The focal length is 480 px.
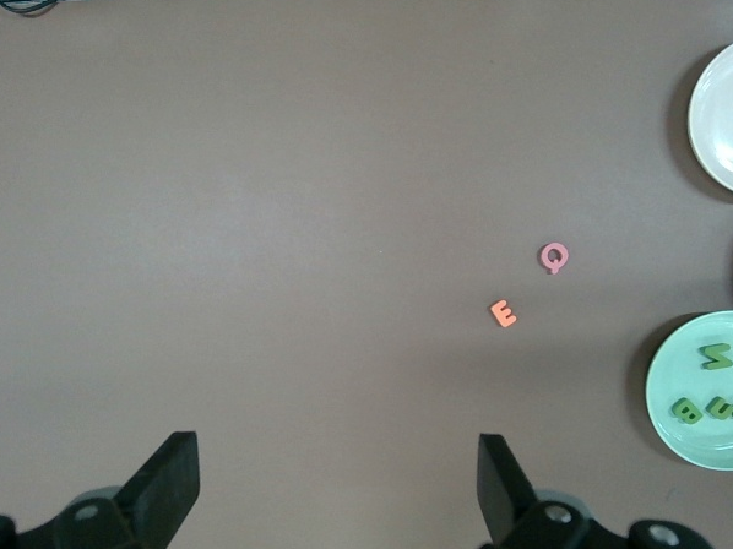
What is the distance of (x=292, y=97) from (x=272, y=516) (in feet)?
1.81

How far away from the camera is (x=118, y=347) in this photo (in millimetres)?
630

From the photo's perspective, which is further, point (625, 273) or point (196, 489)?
point (625, 273)

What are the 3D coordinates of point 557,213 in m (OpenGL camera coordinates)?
(0.242, 0.077, -0.602)

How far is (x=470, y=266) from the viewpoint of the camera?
60.9 cm

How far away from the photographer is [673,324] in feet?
1.97

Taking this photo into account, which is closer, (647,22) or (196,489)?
(196,489)

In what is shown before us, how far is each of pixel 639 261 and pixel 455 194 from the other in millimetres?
249

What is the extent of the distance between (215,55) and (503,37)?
36.7 centimetres

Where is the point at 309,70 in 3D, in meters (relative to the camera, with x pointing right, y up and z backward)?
(-0.073, 0.260, -0.607)

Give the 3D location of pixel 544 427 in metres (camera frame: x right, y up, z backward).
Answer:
(0.232, -0.199, -0.612)

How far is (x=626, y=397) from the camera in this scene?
607 millimetres

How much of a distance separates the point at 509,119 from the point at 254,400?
0.49 meters

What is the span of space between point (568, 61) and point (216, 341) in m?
0.57

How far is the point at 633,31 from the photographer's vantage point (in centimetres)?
59.0

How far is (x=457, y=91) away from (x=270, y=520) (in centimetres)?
61.4

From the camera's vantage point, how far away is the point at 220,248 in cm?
61.9

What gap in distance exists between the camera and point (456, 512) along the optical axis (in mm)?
621

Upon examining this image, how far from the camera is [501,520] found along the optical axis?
0.398ft

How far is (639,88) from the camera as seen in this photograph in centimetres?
59.2
